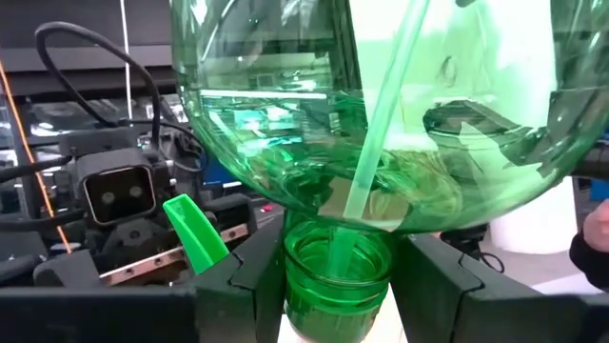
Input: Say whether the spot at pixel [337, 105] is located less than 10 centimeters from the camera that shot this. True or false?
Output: true
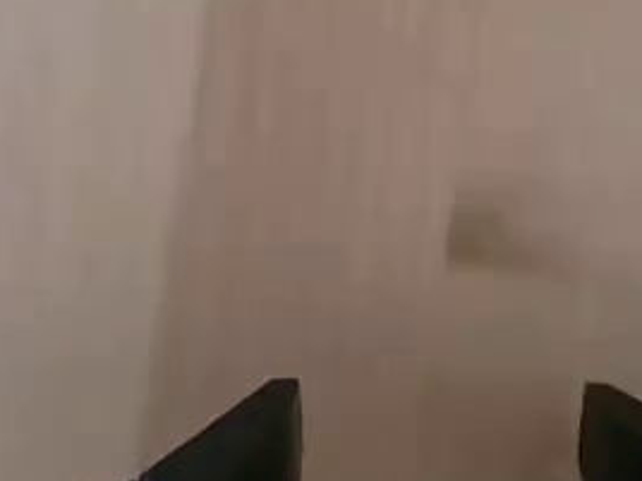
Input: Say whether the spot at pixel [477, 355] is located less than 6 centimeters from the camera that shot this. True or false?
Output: false
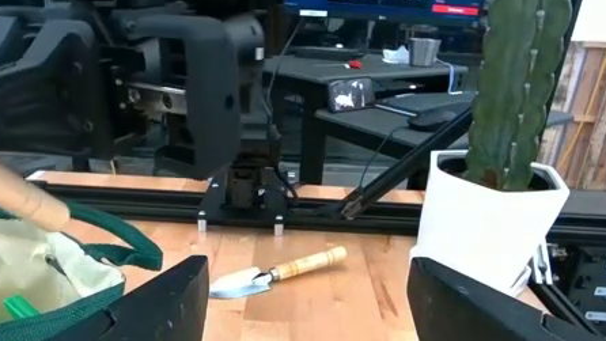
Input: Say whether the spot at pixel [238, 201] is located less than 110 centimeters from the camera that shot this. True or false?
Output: true
